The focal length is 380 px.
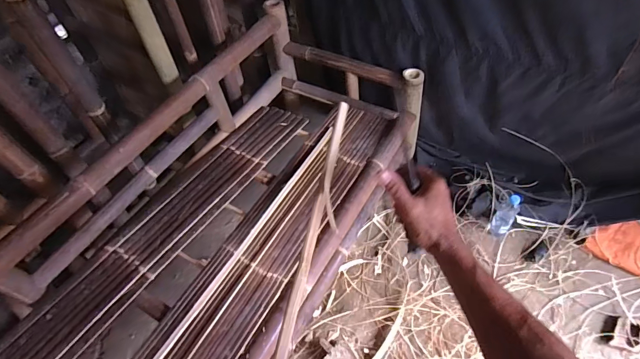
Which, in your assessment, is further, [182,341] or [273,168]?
[273,168]

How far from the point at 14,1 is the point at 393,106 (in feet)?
3.991

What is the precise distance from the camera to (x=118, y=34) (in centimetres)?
161.4

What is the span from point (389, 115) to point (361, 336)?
825 mm

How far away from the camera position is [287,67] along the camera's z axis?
5.574 ft

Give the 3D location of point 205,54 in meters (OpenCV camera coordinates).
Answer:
(-0.441, -0.482, 1.464)

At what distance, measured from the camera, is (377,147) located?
4.655 ft

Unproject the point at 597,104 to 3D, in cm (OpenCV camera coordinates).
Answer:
(90.9, -24.9, 120.6)

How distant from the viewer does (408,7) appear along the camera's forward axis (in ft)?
4.099

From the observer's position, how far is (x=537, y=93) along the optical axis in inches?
50.43

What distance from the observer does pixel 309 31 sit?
167.3cm

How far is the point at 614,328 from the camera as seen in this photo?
1230mm

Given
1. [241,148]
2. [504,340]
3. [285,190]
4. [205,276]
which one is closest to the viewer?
[504,340]

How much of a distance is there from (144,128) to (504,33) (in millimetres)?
1183

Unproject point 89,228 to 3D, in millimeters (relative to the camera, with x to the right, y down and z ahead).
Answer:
(-691, 145, 1172)

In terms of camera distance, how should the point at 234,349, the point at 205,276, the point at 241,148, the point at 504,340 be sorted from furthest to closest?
the point at 241,148 → the point at 205,276 → the point at 234,349 → the point at 504,340

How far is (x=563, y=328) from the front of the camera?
4.160 ft

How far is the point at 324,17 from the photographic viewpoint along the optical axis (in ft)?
5.058

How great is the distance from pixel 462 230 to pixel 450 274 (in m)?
1.145

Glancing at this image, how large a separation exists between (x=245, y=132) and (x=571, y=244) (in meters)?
1.321

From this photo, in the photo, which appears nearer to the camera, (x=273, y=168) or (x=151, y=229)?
(x=151, y=229)

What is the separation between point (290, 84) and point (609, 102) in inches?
47.73
